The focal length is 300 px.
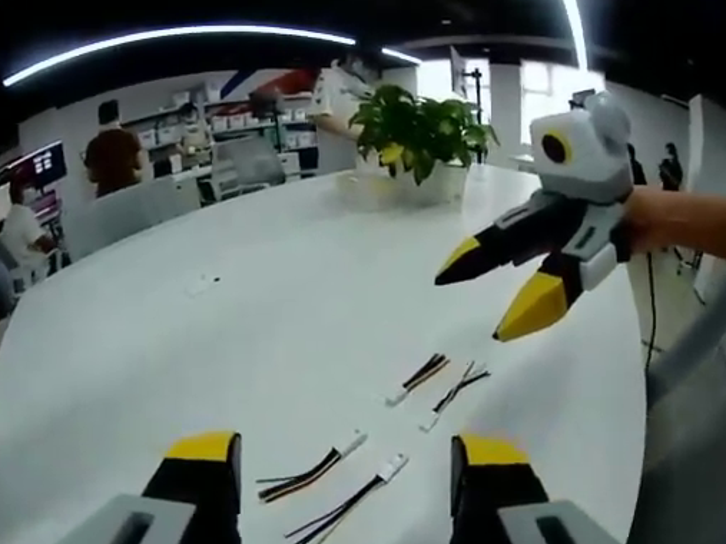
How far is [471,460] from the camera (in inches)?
3.17

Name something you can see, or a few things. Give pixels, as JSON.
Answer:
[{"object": "cable pairs", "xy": [317, 471]}]

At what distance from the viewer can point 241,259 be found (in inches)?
20.52

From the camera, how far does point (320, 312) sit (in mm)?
363

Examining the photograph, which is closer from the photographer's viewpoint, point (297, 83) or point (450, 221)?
point (450, 221)

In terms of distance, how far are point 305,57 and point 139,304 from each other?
19.867 ft

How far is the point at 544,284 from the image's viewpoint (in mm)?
149

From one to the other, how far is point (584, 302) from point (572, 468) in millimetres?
288

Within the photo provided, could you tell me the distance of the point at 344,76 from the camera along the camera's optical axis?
1356mm

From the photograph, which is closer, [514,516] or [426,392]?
[514,516]

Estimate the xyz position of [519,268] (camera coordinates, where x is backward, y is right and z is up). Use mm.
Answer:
(-460, 261, 10)

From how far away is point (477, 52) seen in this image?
4356mm

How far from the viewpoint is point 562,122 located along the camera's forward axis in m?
0.16

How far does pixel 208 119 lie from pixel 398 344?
17.012 ft

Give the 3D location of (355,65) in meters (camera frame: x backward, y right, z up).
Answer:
(-1.390, -0.029, 1.148)

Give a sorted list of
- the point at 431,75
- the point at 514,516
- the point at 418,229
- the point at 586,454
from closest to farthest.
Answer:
the point at 514,516
the point at 586,454
the point at 418,229
the point at 431,75

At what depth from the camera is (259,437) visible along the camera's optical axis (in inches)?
8.04

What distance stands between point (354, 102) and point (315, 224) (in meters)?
0.99
